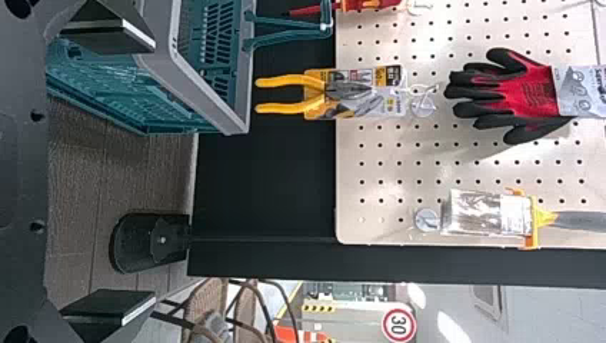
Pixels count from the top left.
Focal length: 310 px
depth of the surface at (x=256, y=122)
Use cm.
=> Approximately 57.6 cm.
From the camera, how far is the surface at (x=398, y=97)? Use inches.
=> Approximately 16.5 in.
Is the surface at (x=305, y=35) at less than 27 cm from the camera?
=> No.
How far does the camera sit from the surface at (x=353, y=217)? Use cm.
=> Approximately 49.4 cm.
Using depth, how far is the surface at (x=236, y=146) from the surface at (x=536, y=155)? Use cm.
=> Approximately 49.4 cm.
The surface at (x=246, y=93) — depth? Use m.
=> Approximately 0.423 m.
